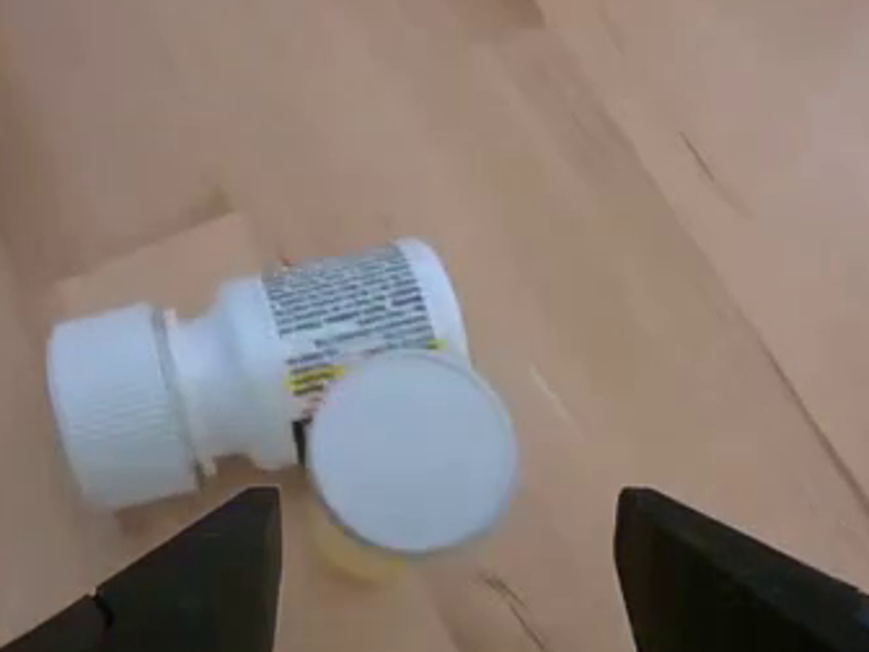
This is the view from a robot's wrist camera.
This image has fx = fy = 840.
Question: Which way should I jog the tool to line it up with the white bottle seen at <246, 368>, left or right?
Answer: Left.

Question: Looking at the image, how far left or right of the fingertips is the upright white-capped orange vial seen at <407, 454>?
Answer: 0.7cm to the left.

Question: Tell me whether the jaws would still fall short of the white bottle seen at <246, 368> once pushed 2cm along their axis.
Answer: Yep.

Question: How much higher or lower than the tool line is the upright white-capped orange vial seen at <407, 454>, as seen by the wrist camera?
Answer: 1.1cm up.

